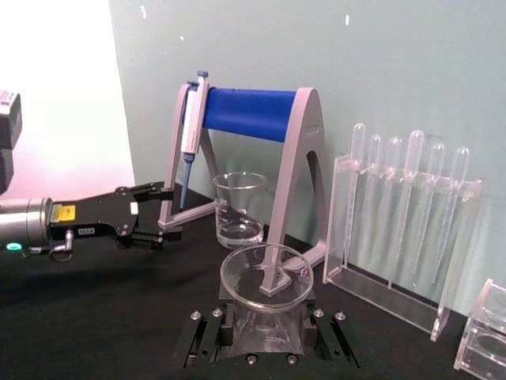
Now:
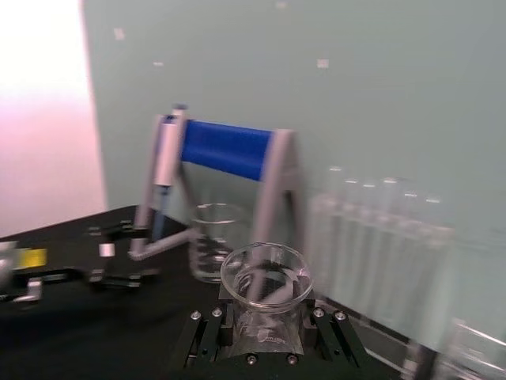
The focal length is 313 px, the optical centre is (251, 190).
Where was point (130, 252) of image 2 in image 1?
[158, 221]
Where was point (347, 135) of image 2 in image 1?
[373, 94]
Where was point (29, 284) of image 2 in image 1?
[65, 236]
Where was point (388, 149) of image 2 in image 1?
[416, 105]
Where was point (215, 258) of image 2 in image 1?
[239, 226]
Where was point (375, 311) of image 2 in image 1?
[401, 275]
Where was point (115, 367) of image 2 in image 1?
[144, 318]
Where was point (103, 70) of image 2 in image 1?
[130, 48]
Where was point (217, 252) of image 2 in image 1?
[241, 221]
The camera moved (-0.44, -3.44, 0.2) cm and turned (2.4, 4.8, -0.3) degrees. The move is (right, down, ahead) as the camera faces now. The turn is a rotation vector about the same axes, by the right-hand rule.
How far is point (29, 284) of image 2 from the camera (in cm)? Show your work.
Same point in image 1: (65, 236)
Lens distortion: small
Without the rotation = (65, 236) rotated by (-2.4, -4.8, 0.3) degrees = (26, 251)
Parallax in y = 251 - 284 = -33 px
Pixels from centre = 251 - 190 = 61 px
Depth = (focal length × move down - pixels from centre × move ahead) / parallax = (313 × (-3.44) - 61 × 0.2) / (-33) = (-1076.72 - 12.2) / (-33) = -1088.92 / (-33) = 33.0 cm
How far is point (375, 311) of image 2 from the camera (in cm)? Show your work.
Same point in image 1: (401, 275)
Lens distortion: small
Without the rotation = (401, 275) rotated by (-2.4, -4.8, 0.3) degrees = (371, 287)
Parallax in y = 287 - 311 = -24 px
Pixels from centre = 287 - 190 = 97 px
Depth = (focal length × move down - pixels from centre × move ahead) / parallax = (313 × (-3.44) - 97 × 0.2) / (-24) = (-1076.72 - 19.4) / (-24) = -1096.12 / (-24) = 45.7 cm
